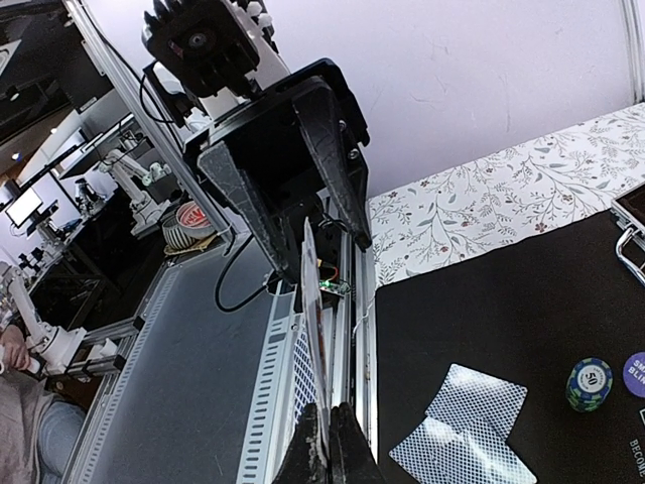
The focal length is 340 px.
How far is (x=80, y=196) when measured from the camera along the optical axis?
3170 millimetres

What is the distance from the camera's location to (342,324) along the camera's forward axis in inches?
17.71

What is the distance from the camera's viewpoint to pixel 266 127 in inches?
6.66

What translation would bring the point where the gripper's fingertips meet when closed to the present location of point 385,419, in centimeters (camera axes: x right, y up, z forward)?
(6.1, -13.1, 22.0)

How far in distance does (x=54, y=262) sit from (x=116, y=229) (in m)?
1.080

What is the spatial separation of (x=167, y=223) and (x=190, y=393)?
0.536 m

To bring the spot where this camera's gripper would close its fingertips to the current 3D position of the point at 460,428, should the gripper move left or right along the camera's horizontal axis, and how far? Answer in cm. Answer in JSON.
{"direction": "right", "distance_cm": 12.4}

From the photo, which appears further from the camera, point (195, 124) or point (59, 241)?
point (59, 241)

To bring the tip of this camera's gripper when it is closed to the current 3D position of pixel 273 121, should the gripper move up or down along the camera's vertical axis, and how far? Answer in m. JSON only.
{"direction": "up", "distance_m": 0.113}

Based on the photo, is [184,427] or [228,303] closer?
[184,427]

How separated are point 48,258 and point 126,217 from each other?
1194 millimetres

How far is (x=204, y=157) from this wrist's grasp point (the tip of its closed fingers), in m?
0.132

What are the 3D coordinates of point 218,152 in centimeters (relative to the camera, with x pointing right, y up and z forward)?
(-5.3, 4.3, 16.1)

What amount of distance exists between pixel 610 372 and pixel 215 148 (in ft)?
1.116

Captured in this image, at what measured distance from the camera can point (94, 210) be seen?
3.149 meters

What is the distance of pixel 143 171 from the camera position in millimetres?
1128

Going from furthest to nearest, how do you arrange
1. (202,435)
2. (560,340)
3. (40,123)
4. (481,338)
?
1. (40,123)
2. (202,435)
3. (481,338)
4. (560,340)

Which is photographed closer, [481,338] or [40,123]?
[481,338]

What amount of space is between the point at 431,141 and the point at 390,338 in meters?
0.425

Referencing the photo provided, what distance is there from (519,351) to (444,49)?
0.518 m

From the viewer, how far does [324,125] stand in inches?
5.87

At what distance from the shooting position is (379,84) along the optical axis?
589mm

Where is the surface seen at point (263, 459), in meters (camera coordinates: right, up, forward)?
(-0.070, -0.250, 0.333)

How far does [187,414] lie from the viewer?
433mm

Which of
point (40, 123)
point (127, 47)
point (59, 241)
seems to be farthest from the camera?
point (40, 123)

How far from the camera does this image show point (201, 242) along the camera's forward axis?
32.97 inches

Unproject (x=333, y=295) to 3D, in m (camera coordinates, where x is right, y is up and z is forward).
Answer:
(0.012, -0.080, 0.485)
